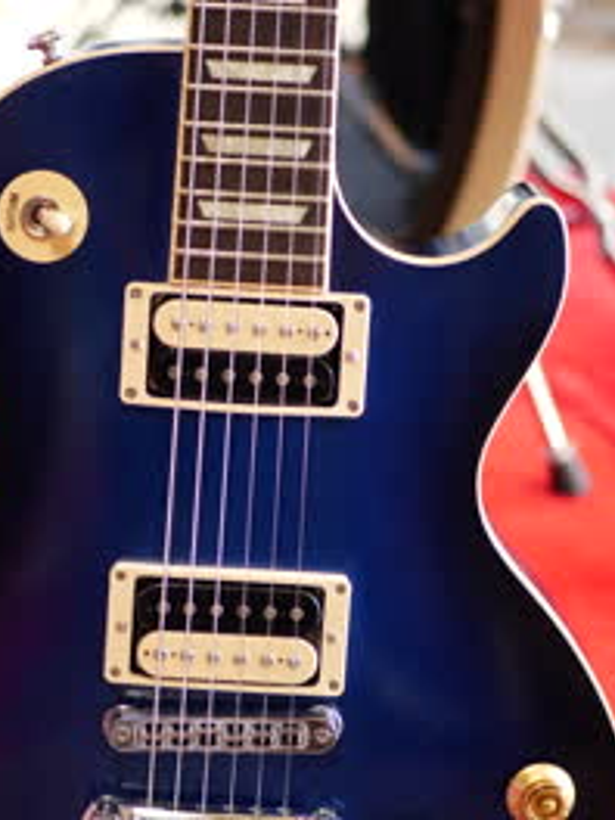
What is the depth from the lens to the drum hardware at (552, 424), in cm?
167.2
